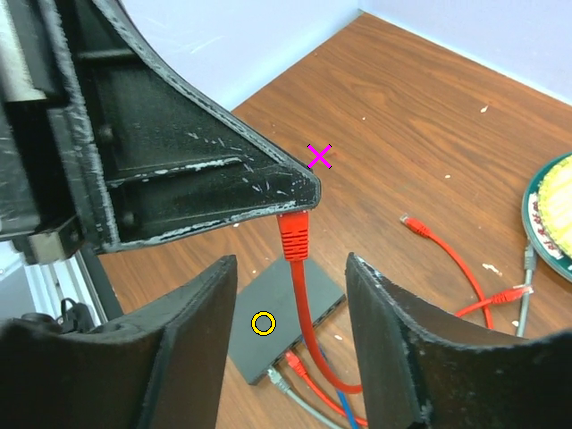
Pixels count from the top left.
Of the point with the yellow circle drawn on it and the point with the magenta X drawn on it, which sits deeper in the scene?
The point with the magenta X drawn on it
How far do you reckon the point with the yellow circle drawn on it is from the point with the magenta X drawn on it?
Approx. 28.1 centimeters
